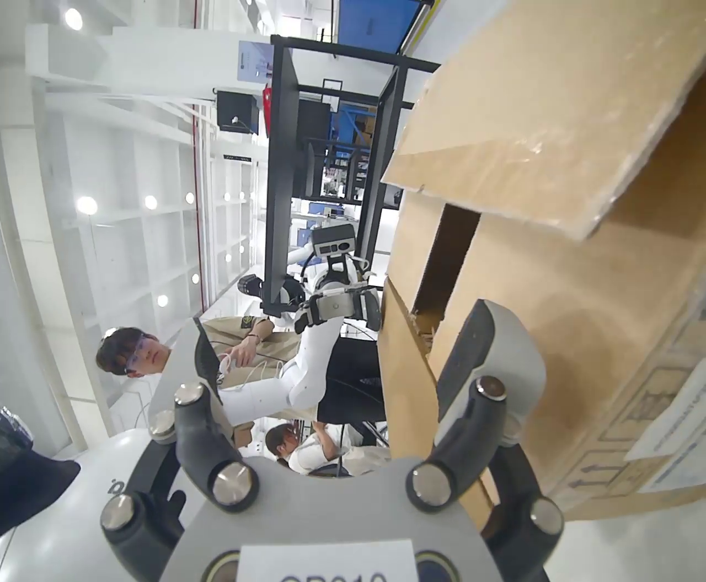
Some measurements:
1. am i right that the point at <479, 270> is further from camera than the point at <551, 346>
Yes.
2. I'd like the distance from the camera to the point at <179, 249>. I need it in mm. Just the number.
5379
3. Give me the range from the camera to the point at <458, 521>. I need it in mm. Just the number.
54
4. How far is the point at <66, 312> from me, looking through this camera in mm? Just the number.
2919
5. For this image, is the point at <346, 67> less than 1600 mm away from the camera?
No.
